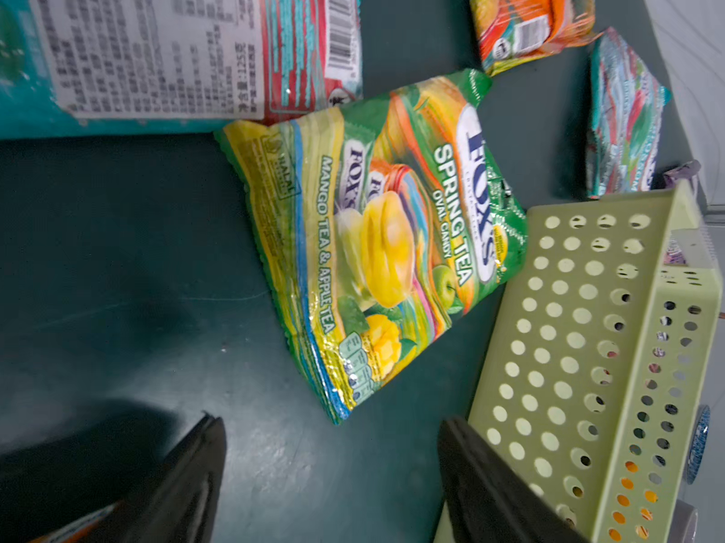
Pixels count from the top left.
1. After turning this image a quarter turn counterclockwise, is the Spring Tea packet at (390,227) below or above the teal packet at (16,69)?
above
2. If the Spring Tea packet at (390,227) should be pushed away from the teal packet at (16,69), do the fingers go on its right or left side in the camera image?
left
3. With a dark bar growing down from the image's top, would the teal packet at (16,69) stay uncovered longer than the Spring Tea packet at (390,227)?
no
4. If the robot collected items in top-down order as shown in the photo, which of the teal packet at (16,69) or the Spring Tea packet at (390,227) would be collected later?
the Spring Tea packet
